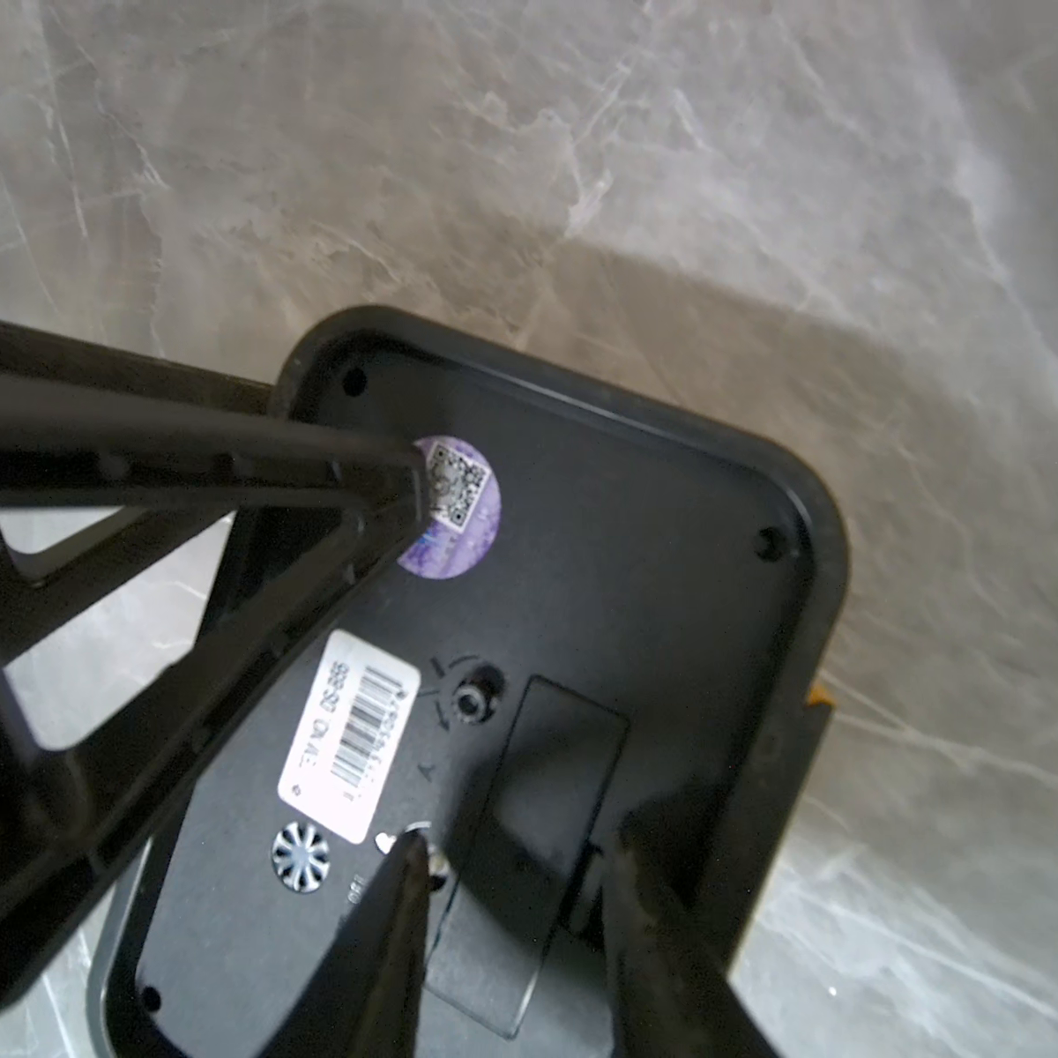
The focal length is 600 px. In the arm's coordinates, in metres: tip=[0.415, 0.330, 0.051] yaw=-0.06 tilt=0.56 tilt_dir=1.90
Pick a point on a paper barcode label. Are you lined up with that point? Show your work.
Paper barcode label: pixel (367, 685)
Spot straight below the gripper: (521, 856)
Gap right in the picture ≈ -0.029 m
Gap up in the picture ≈ 0.024 m
Picture right, in the arm's axes = (cos(yaw), sin(yaw)) = (cos(-0.06), sin(-0.06)) = (0.998, -0.060)
Picture up, in the arm's axes = (-sin(yaw), cos(yaw)) = (0.060, 0.998)
Move = gap right × picture right + gap up × picture up = -0.029 × (0.998, -0.060) + 0.024 × (0.060, 0.998) = (-0.028, 0.026) m
Target = tip + move = (0.415, 0.330) + (-0.028, 0.026) = (0.387, 0.356) m
Length of the move = √((-0.028)² + 0.026²) = 0.038 m
Lined up (within 0.02 m)? 0.038 ≥ 0.02, so no
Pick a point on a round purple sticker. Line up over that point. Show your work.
Round purple sticker: pixel (460, 531)
Spot straight below the gripper: (521, 856)
Gap right in the picture ≈ -0.011 m
Gap up in the picture ≈ 0.050 m
Picture right, in the arm's axes = (cos(yaw), sin(yaw)) = (cos(-0.06), sin(-0.06)) = (0.998, -0.060)
Picture up, in the arm's axes = (-sin(yaw), cos(yaw)) = (0.060, 0.998)
Move = gap right × picture right + gap up × picture up = -0.011 × (0.998, -0.060) + 0.050 × (0.060, 0.998) = (-0.008, 0.051) m
Target = tip + move = (0.415, 0.330) + (-0.008, 0.051) = (0.407, 0.381) m
Length of the move = √((-0.008)² + 0.051²) = 0.052 m
Lined up before the move (within 0.02 m)? 0.052 ≥ 0.02, so no
